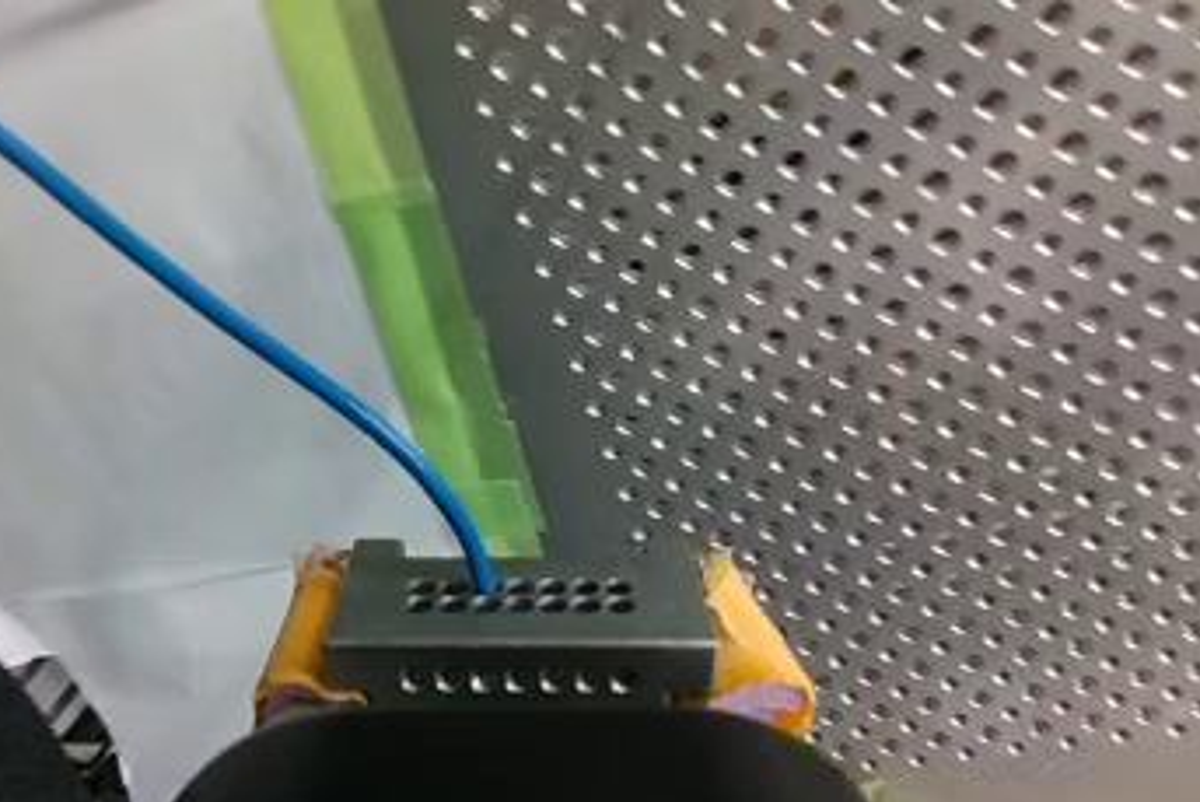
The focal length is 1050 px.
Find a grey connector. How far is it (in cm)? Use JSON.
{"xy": [523, 653], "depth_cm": 10.9}
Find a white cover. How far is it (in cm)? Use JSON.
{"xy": [15, 404], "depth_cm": 48.7}
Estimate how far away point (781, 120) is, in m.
0.341
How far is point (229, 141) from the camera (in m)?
0.389
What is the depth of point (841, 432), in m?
0.391
